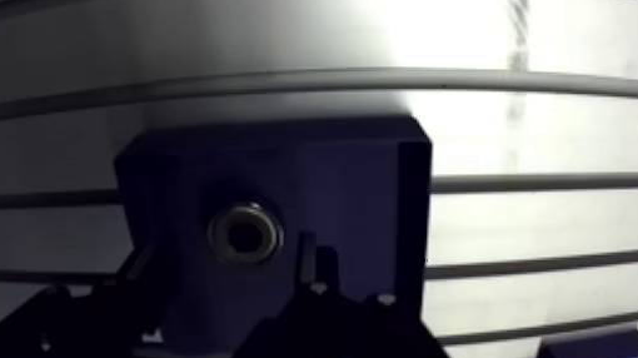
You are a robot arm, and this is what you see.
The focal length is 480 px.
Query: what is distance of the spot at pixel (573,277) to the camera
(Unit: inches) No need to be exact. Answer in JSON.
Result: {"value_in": 10}
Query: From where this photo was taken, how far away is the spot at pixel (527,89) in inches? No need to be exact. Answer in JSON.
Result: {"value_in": 8}
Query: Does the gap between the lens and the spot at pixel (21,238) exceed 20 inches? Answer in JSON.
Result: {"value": false}
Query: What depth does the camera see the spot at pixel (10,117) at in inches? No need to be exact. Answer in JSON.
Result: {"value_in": 8}
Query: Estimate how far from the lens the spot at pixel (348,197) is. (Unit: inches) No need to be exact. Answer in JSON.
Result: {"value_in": 8}
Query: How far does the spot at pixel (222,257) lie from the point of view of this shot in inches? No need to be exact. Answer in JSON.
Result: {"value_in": 8}
